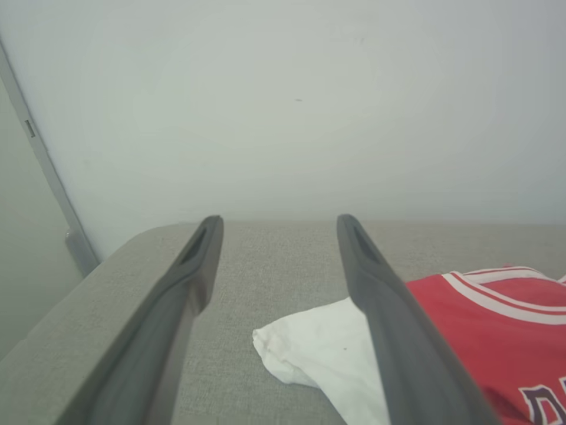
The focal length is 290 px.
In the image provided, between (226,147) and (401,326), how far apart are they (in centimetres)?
57.5

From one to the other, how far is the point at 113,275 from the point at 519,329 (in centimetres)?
44.8

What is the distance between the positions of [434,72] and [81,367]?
0.612 m

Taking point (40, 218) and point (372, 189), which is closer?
point (372, 189)

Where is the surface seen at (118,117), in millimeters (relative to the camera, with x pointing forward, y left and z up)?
(606, 350, 201)

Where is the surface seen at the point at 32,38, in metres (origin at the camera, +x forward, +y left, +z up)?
(0.551, 0.506, 0.349)

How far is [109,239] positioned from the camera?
2.599ft

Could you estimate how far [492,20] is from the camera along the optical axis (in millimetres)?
415

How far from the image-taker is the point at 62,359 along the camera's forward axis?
0.278m

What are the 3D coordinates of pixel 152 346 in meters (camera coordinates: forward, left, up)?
(0.062, 0.028, -0.028)

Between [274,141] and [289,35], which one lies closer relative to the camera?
[289,35]

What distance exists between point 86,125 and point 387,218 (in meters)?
0.686

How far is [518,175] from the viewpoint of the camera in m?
0.518

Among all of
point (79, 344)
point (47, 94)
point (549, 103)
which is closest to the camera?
point (79, 344)

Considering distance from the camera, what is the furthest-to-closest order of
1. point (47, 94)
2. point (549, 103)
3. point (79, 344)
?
point (47, 94)
point (549, 103)
point (79, 344)

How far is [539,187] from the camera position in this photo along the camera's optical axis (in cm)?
52.1

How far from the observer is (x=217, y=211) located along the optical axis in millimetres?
675

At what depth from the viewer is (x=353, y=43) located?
46.6cm

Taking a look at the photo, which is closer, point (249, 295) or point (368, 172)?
point (249, 295)

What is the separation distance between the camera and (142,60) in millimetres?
538

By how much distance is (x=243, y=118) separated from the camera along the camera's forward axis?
1.840 ft

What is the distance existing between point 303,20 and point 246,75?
134 millimetres

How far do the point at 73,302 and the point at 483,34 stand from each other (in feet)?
2.301
